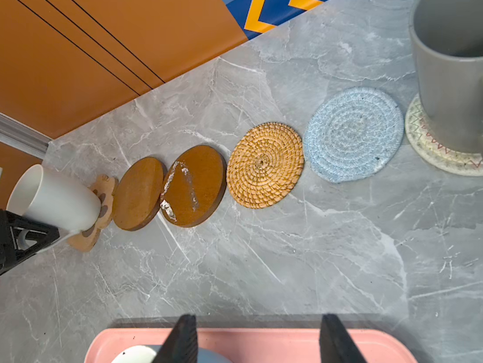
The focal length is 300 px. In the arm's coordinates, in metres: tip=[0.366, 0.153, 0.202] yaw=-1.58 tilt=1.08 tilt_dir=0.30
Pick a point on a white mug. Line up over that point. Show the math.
White mug: pixel (56, 199)
Going straight down, the gripper lands at: (376, 337)
Error right in the picture ≈ -0.392 m
Error up in the picture ≈ 0.166 m
Picture right, in the arm's axes = (cos(yaw), sin(yaw)) = (cos(-1.58), sin(-1.58)) = (-0.009, -1.000)
Picture up, in the arm's axes = (-sin(yaw), cos(yaw)) = (1.000, -0.009)
Move = error right × picture right + error up × picture up = -0.392 × (-0.009, -1.000) + 0.166 × (1.000, -0.009) = (0.170, 0.391) m
Target = tip + move = (0.366, 0.153) + (0.170, 0.391) = (0.536, 0.544) m
Length of the move = √(0.170² + 0.391²) = 0.426 m
Lined up to begin with (within 0.02 m)? 0.426 ≥ 0.02, so no
